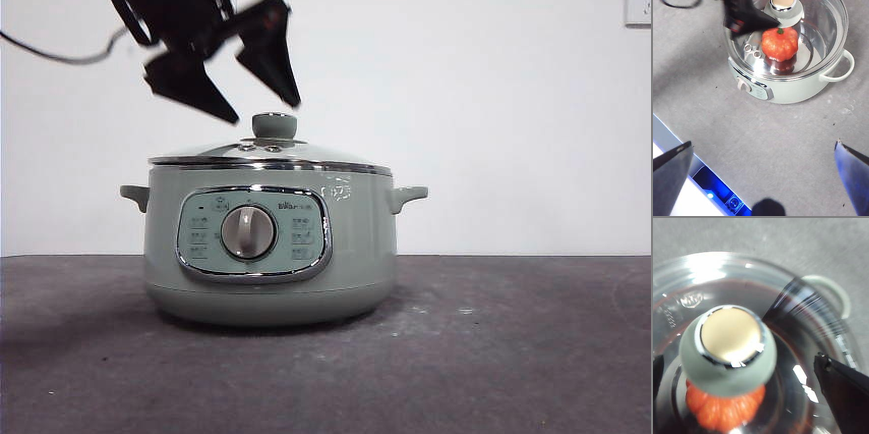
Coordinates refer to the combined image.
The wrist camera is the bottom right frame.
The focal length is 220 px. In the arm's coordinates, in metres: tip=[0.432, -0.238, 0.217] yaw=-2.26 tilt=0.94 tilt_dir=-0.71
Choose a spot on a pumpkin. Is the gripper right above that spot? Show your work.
Pumpkin: pixel (725, 412)
Spot straight below the gripper: (739, 372)
Gap right in the image ≈ -0.011 m
Gap up in the image ≈ -0.012 m
Image right, in the arm's axes = (cos(yaw), sin(yaw)) = (cos(-2.26), sin(-2.26)) = (-0.636, -0.772)
Image up, in the arm's axes = (-sin(yaw), cos(yaw)) = (0.772, -0.636)
Move = gap right × image right + gap up × image up = -0.011 × (-0.636, -0.772) + (-0.012) × (0.772, -0.636) = (-0.002, 0.016) m
Target = tip + move = (0.432, -0.238) + (-0.002, 0.016) = (0.430, -0.222) m
Distance to move = √((-0.002)² + 0.016²) = 0.016 m
Lined up (within 0.02 m)? 0.016 < 0.02, so yes
